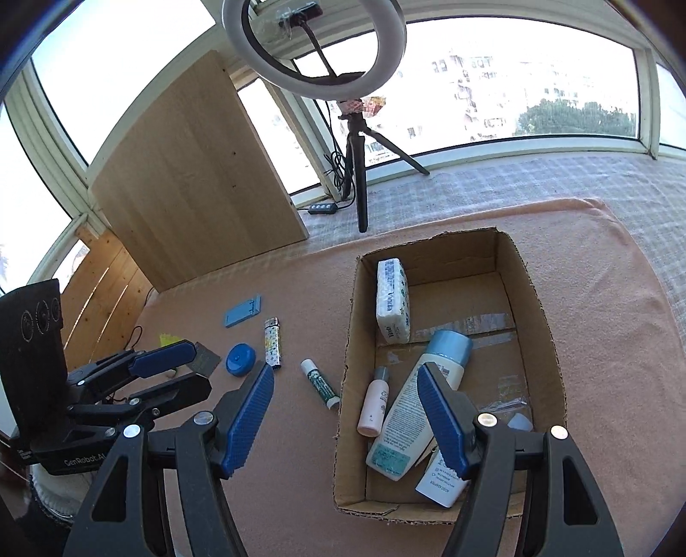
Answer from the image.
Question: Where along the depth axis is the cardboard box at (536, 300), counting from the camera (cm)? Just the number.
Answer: 18.1

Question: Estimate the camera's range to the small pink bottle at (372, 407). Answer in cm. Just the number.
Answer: 21.7

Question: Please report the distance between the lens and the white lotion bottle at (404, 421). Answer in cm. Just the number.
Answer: 19.9

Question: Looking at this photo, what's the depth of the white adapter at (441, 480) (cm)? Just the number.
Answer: 15.9

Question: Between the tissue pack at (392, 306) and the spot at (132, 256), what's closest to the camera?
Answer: tissue pack at (392, 306)

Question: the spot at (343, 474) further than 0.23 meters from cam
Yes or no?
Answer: no

